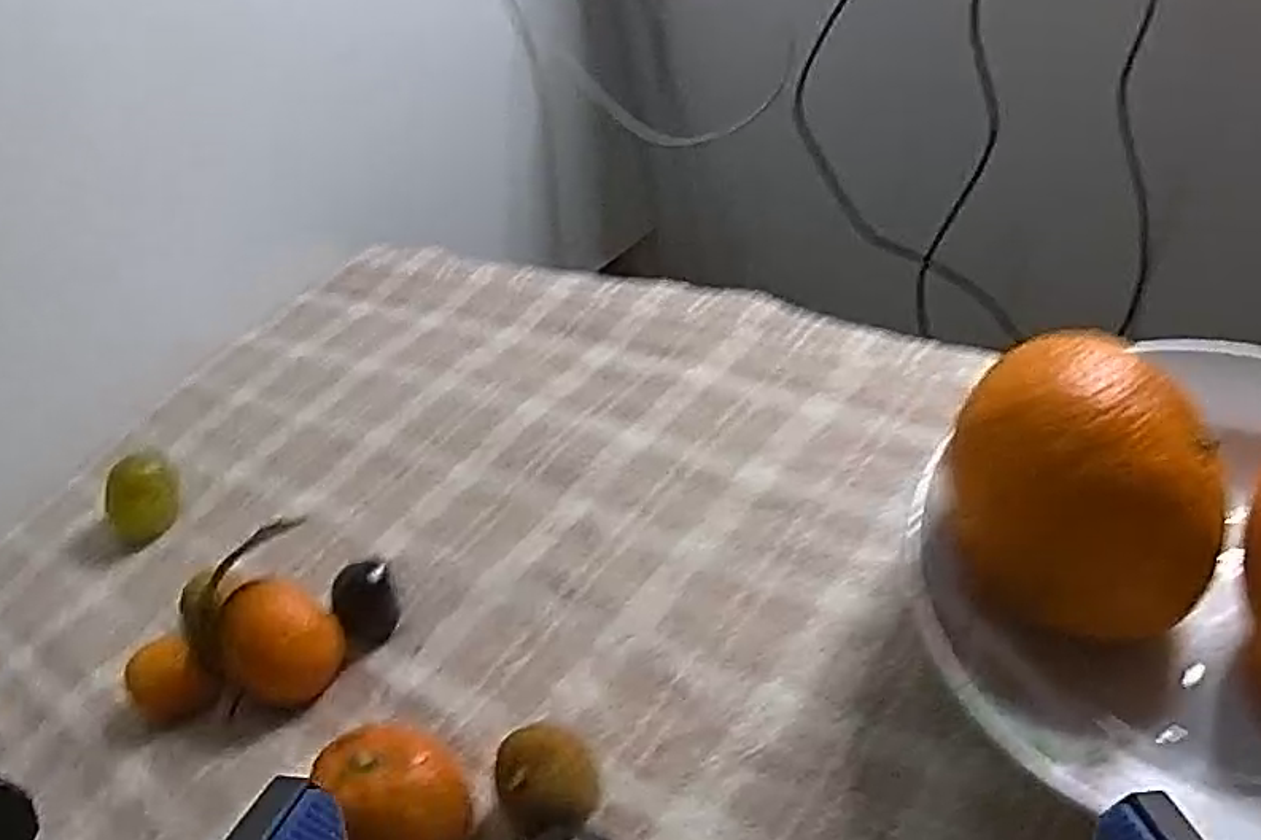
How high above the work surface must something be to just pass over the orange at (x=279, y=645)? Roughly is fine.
3 cm
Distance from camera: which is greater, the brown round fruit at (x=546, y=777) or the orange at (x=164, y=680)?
the orange
